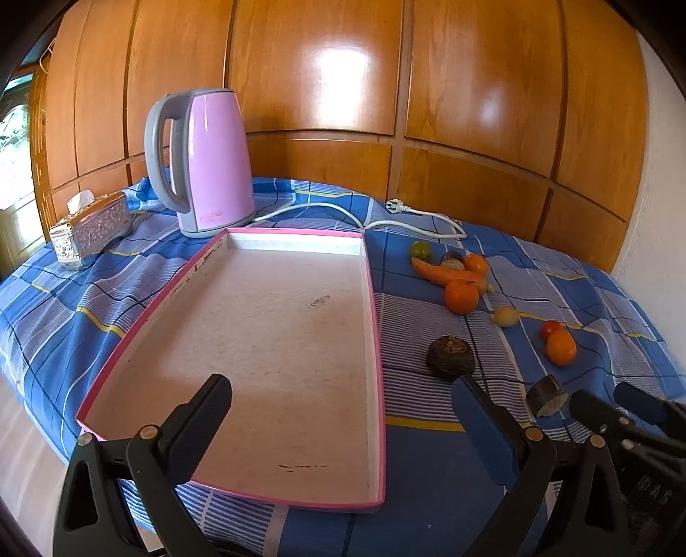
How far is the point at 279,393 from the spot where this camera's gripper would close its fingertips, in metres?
0.06

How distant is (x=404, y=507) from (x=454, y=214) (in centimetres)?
56.3

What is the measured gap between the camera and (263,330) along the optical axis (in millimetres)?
218

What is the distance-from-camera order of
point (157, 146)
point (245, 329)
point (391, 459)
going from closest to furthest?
point (391, 459)
point (245, 329)
point (157, 146)

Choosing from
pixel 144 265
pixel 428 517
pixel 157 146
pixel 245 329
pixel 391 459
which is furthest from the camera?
pixel 144 265

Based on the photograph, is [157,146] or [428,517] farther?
[157,146]

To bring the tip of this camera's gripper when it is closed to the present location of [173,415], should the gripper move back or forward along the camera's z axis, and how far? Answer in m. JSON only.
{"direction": "back", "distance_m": 0.062}

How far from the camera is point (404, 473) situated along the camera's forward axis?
129 mm

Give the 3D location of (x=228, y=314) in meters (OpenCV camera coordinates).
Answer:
(-0.104, 0.015, 0.230)

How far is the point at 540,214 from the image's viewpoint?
0.48m

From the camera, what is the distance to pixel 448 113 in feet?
1.33

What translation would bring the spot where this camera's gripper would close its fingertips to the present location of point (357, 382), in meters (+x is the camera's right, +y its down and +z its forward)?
(0.012, 0.025, 0.051)

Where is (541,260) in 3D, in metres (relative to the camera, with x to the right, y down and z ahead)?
(0.414, -0.078, 0.425)

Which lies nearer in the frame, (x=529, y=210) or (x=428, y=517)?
(x=428, y=517)

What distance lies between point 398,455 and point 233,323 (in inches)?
6.75

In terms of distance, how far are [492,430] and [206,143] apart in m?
0.43

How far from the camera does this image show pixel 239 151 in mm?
348

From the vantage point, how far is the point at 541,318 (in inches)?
10.68

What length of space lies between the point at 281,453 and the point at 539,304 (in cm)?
36.5

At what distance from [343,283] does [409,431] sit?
171 mm

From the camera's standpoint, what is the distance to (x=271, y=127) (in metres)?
0.47

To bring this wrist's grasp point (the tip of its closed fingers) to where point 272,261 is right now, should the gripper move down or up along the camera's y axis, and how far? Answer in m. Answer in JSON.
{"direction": "up", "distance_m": 0.080}

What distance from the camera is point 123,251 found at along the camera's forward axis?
1.161ft

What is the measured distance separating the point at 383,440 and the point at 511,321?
0.22 metres

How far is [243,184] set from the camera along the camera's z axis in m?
0.38

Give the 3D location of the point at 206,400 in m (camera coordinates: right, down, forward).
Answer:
(-0.048, 0.037, 0.081)

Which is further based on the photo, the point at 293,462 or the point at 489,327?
the point at 489,327
